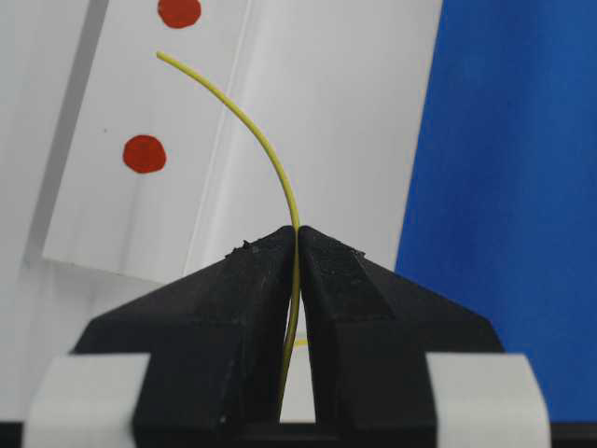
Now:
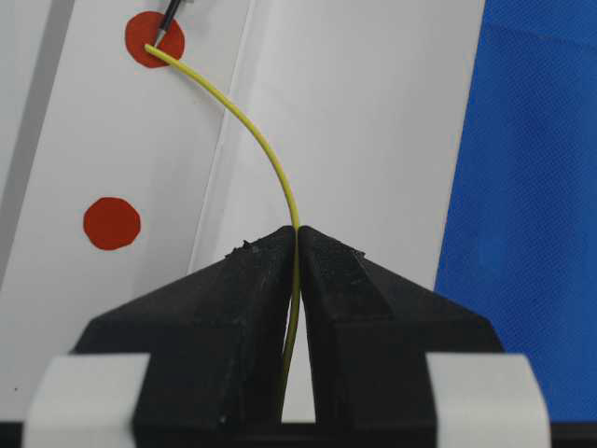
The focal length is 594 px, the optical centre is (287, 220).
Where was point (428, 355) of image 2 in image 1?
on the gripper
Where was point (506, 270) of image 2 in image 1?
[482, 79]
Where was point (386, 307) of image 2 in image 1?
on the gripper
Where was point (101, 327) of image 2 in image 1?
on the gripper
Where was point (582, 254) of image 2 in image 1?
[541, 69]
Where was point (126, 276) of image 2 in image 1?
[189, 50]
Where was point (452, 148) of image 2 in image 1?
out of view
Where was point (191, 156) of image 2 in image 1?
out of view
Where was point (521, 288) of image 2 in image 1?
[494, 94]
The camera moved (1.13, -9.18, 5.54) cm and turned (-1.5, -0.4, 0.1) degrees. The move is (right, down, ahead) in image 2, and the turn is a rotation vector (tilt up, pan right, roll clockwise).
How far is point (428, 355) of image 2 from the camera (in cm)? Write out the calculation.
Same point in image 1: it moves with the camera, so can't triangulate
Depth ≈ 7.1 cm
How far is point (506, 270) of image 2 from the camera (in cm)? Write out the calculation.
Same point in image 1: (482, 79)
Lens distortion: small
With the camera's turn undone = (482, 79) rotated by (1.5, 0.4, -0.1) degrees = (488, 62)
Shift in y = 62 − 270 = -208 px
Pixels from centre = 62 − 220 = -158 px
Depth = (focal length × move down − pixels from centre × move ahead) ÷ shift = (594 × (-9.18) − (-158) × 5.54) ÷ (-208) = (-5452.92 − (-875.32)) ÷ (-208) = -4577.6 ÷ (-208) = 22.0 cm
